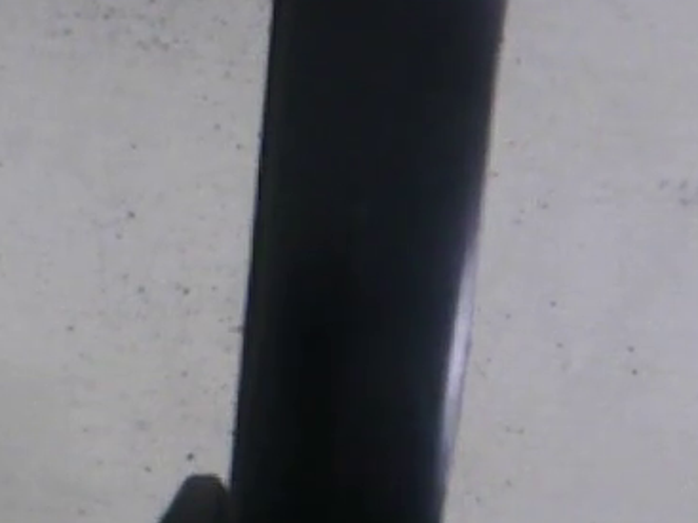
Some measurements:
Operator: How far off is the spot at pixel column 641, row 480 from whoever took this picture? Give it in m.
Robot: 0.151
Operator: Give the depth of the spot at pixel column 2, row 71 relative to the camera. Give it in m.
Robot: 0.135
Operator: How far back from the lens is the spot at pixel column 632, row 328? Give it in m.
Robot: 0.148
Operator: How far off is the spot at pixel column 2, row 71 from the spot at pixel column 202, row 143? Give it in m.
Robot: 0.030
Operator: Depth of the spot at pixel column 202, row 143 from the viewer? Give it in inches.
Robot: 5.5
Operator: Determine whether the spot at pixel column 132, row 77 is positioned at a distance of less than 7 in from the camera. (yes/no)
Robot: yes
